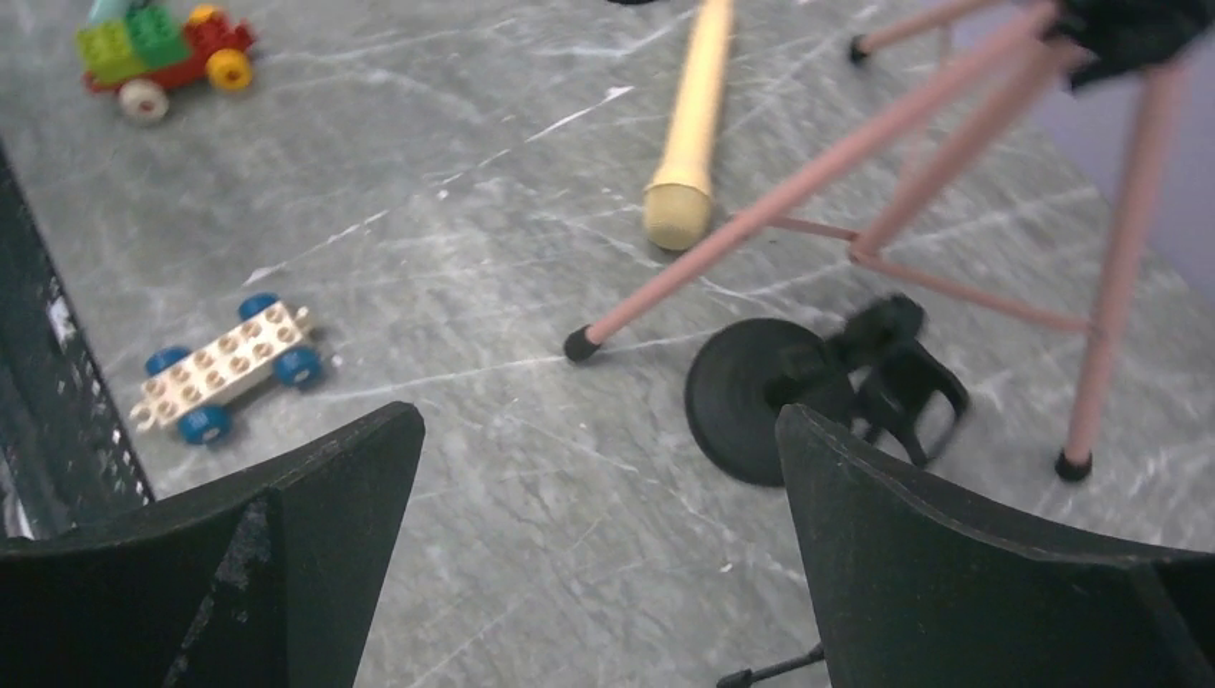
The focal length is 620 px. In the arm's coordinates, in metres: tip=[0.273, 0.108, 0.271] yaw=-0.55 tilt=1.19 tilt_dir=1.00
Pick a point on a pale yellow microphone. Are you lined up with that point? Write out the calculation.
Pale yellow microphone: at (681, 187)
Where the gripper would land if lowered vertically: (586, 499)
Offset right in the image: about 0.060 m
Offset up in the image: about 0.203 m
Image right, in the arm's axes = (cos(yaw), sin(yaw)) = (cos(-0.55), sin(-0.55)) = (0.853, -0.523)
Image up, in the arm's axes = (-sin(yaw), cos(yaw)) = (0.523, 0.853)
Move = offset right * image right + offset up * image up = 0.060 * (0.853, -0.523) + 0.203 * (0.523, 0.853) = (0.157, 0.142) m
Target = tip + move = (0.273, 0.108) + (0.157, 0.142) = (0.430, 0.250) m
Length of the move = sqrt(0.157^2 + 0.142^2) = 0.212 m
Lined up (within 0.02 m)? 0.212 >= 0.02, so no
